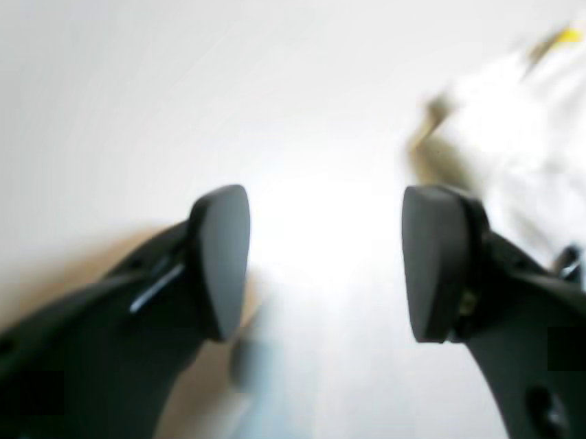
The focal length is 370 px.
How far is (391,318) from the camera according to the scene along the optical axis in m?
0.169

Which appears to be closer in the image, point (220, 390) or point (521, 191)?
point (220, 390)

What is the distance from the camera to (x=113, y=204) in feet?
0.422

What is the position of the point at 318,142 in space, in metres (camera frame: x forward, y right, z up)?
(0.177, 0.012, 0.037)

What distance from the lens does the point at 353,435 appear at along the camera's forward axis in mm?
145

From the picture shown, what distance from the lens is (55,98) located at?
12.9 cm

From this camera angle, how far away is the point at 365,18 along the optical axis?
217 millimetres

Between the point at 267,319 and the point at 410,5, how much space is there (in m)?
0.224

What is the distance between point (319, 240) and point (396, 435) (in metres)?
0.090

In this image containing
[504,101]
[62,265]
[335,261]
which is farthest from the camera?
[504,101]

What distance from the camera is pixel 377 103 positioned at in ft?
0.669

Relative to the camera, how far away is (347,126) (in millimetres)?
189

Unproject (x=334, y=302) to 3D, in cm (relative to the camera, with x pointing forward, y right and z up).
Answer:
(15.8, 1.8, -3.6)

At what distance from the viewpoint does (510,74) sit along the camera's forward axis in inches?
10.62

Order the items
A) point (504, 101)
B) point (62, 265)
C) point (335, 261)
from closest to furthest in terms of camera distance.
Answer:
1. point (62, 265)
2. point (335, 261)
3. point (504, 101)

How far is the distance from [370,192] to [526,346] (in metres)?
0.125

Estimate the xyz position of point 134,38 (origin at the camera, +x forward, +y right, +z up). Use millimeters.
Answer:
(147, -58, 67)

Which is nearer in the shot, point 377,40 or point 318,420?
point 318,420

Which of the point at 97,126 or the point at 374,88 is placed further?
the point at 374,88

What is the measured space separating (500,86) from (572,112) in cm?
5.4

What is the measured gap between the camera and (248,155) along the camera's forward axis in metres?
0.157

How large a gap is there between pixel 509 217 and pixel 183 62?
175 mm

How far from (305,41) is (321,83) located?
0.023m
